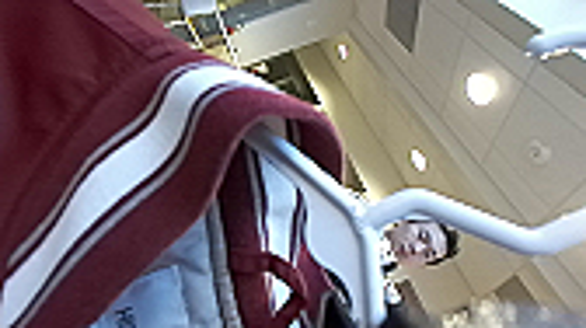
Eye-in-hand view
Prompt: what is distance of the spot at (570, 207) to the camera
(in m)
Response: Around 1.865m.

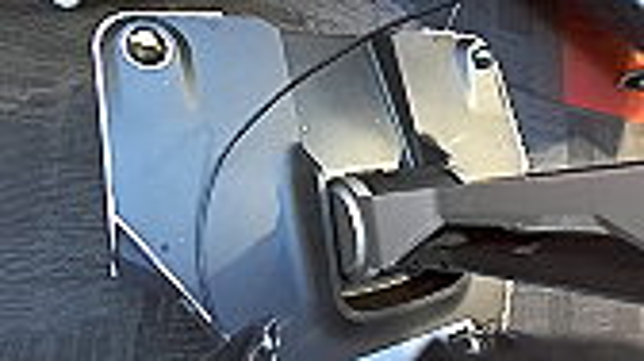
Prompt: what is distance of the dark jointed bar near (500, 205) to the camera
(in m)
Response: Around 0.238m.

